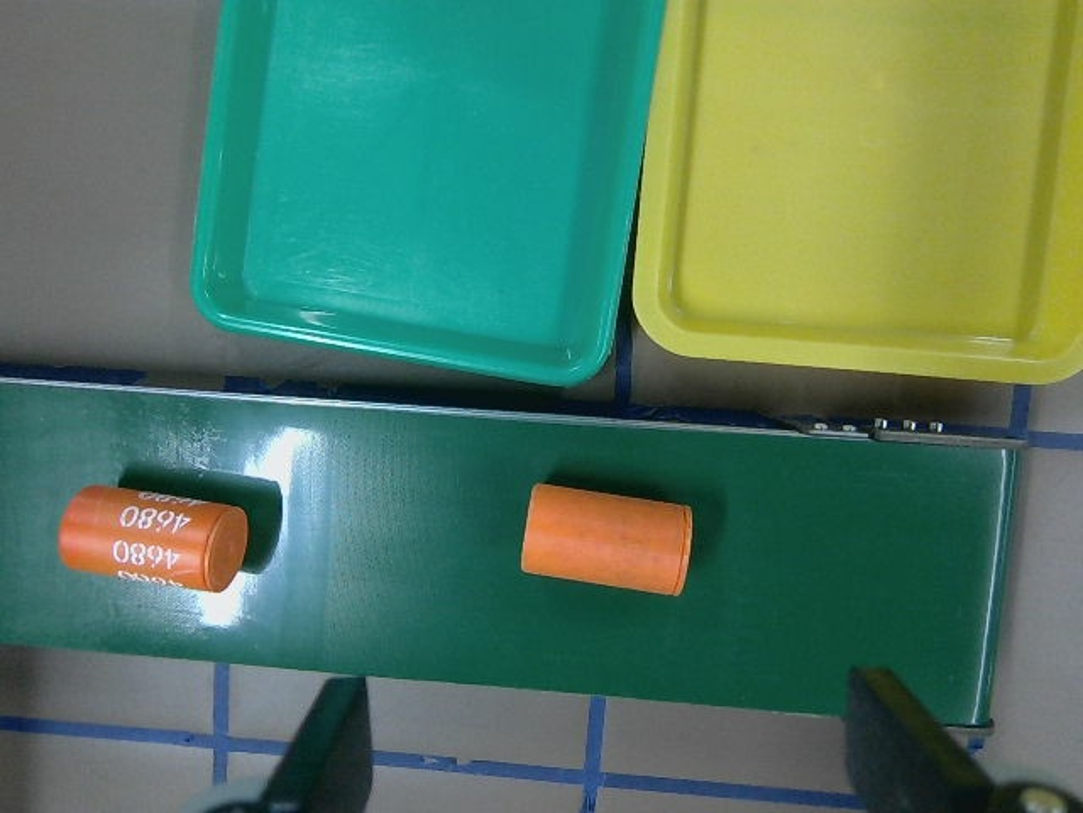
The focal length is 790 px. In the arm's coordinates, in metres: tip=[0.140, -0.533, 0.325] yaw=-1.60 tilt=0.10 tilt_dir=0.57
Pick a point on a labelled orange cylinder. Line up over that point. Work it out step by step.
Labelled orange cylinder: at (593, 537)
Where the gripper would land: (597, 506)
Gap right in the image ≈ -0.003 m
Gap up in the image ≈ -0.015 m
Image right, in the arm's axes = (cos(yaw), sin(yaw)) = (cos(-1.60), sin(-1.60)) = (-0.029, -1.000)
Image up, in the arm's axes = (-sin(yaw), cos(yaw)) = (1.000, -0.029)
Move = gap right × image right + gap up × image up = -0.003 × (-0.029, -1.000) + (-0.015) × (1.000, -0.029) = (-0.015, 0.003) m
Goal = tip + move = (0.140, -0.533) + (-0.015, 0.003) = (0.125, -0.530) m
Length of the move = √((-0.015)² + 0.003²) = 0.015 m
Lined up to begin with (within 0.02 m)? 0.015 < 0.02, so yes
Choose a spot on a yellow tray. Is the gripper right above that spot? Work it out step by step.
Yellow tray: at (863, 173)
Where the gripper would land: (597, 506)
Gap right in the image ≈ 0.159 m
Gap up in the image ≈ 0.180 m
Image right, in the arm's axes = (cos(yaw), sin(yaw)) = (cos(-1.60), sin(-1.60)) = (-0.029, -1.000)
Image up, in the arm's axes = (-sin(yaw), cos(yaw)) = (1.000, -0.029)
Move = gap right × image right + gap up × image up = 0.159 × (-0.029, -1.000) + 0.180 × (1.000, -0.029) = (0.175, -0.164) m
Goal = tip + move = (0.140, -0.533) + (0.175, -0.164) = (0.315, -0.697) m
Length of the move = √(0.175² + (-0.164)²) = 0.240 m
Lined up (within 0.02 m)? 0.240 ≥ 0.02, so no
